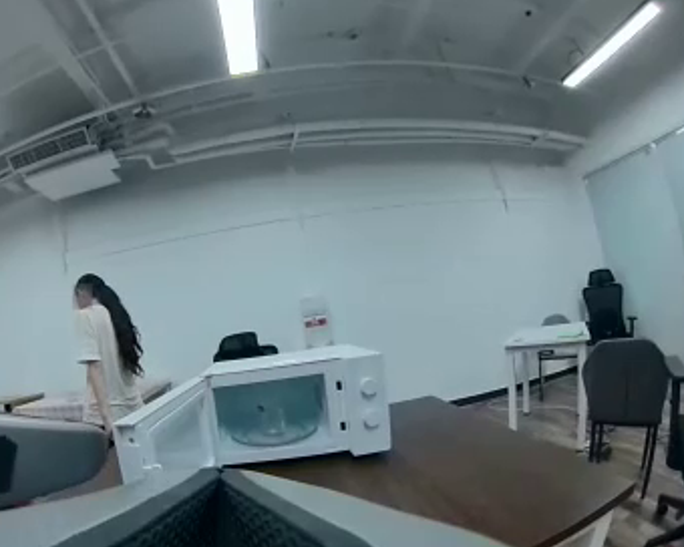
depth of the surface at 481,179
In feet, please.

12.2ft

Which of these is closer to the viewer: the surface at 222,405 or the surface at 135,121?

the surface at 222,405

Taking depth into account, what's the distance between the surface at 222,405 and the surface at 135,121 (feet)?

9.4ft

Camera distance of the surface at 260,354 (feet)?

6.2ft

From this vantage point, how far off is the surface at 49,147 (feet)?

5.8ft

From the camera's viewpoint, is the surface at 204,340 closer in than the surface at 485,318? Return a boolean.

true

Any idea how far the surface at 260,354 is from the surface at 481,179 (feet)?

10.7ft

